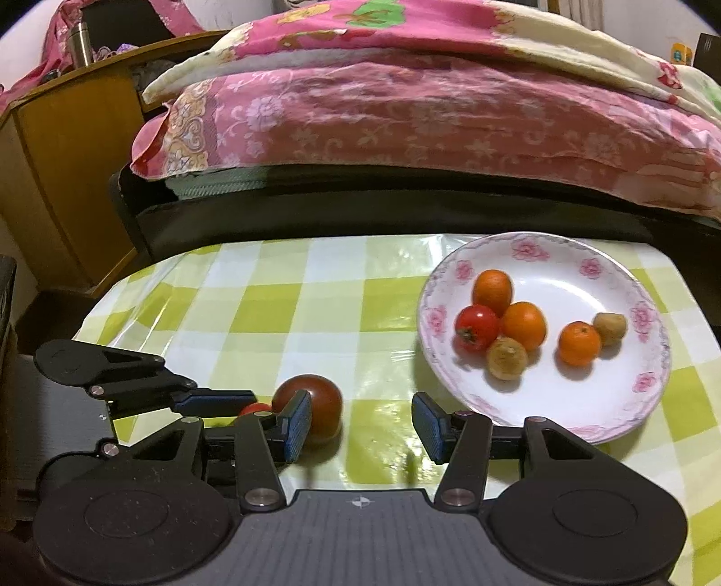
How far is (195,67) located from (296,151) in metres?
0.204

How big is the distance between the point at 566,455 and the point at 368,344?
18.1 cm

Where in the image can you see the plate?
[653, 382]

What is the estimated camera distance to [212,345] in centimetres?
25.6

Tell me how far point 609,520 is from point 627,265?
1.002 ft

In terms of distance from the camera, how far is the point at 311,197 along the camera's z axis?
310 mm

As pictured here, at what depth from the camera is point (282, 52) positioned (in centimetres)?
26.5

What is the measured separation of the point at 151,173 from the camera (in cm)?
32.4

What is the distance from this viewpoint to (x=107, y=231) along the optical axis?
623mm

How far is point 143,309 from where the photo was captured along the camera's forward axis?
0.277 meters

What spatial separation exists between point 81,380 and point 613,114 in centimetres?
44.1

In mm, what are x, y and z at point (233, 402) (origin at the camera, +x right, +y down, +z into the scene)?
(-80, 52, 190)

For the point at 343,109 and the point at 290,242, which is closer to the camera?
the point at 343,109

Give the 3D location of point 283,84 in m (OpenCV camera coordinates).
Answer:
(-0.078, -0.229, 0.263)

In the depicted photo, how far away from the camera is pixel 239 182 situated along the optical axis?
1.117 feet

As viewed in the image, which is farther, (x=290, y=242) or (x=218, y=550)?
(x=290, y=242)

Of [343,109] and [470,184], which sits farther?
[470,184]

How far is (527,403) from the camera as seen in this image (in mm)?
183
